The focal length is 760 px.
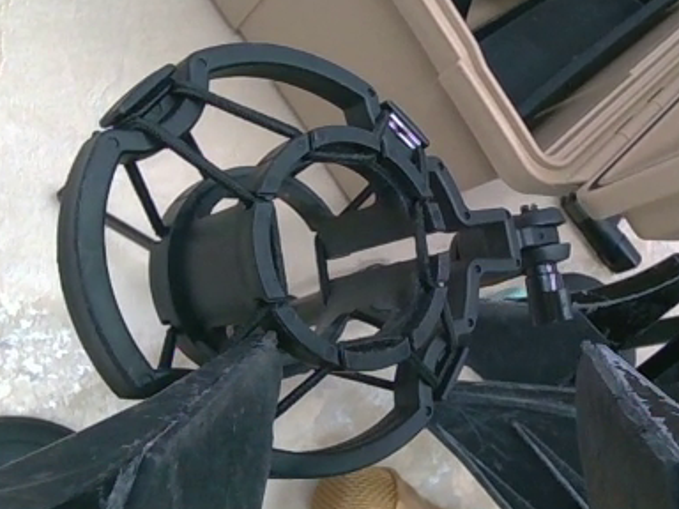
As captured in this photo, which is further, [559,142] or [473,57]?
[559,142]

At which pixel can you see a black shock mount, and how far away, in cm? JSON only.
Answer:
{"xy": [257, 234], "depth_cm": 14.9}

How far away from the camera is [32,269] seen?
39.6 centimetres

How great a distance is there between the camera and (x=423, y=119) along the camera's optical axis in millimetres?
377

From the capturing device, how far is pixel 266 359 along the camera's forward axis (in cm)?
13.4

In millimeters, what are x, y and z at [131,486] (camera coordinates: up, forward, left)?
(-24, 84, 21)

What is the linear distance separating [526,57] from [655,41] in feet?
0.281

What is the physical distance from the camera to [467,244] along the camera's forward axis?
175 mm

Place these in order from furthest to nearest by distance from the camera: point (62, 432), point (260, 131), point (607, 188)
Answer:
1. point (260, 131)
2. point (62, 432)
3. point (607, 188)

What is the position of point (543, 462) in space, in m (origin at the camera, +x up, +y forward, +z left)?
(-0.073, 0.259, -0.072)

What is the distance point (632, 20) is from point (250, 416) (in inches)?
17.09

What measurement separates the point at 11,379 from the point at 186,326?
254mm

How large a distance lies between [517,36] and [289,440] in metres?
0.303

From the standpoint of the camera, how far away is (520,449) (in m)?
0.260

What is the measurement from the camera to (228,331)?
0.160 m

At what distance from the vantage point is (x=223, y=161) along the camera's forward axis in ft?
1.493

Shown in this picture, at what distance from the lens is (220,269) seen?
0.157 metres

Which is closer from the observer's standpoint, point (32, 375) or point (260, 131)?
point (32, 375)
